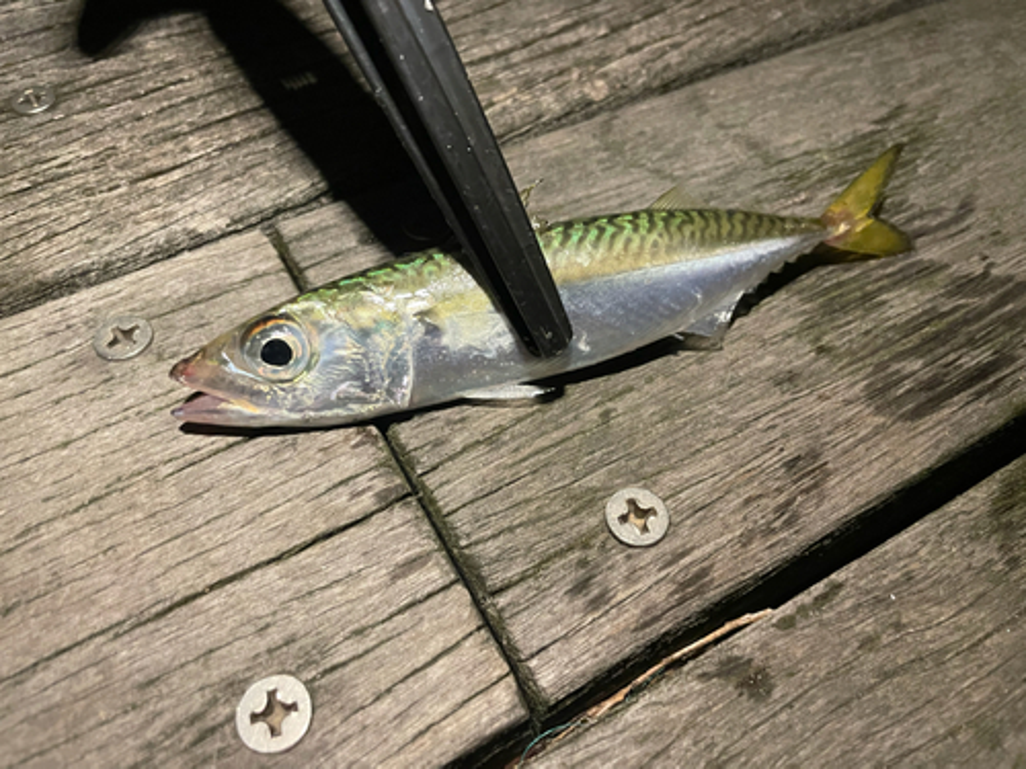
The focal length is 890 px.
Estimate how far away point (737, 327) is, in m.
0.212
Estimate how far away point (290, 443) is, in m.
0.191
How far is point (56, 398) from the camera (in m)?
0.195
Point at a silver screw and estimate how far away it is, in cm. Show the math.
Location: (273, 714)
Endpoints: (247, 745), (302, 683)
Apparent span = sqrt((302 - 247)^2 + (745 - 683)^2) = 83 px
Real span: about 1.5 cm
Depth = focal length * real span / apparent span = 890 * 1.5 / 83 = 16.1 cm
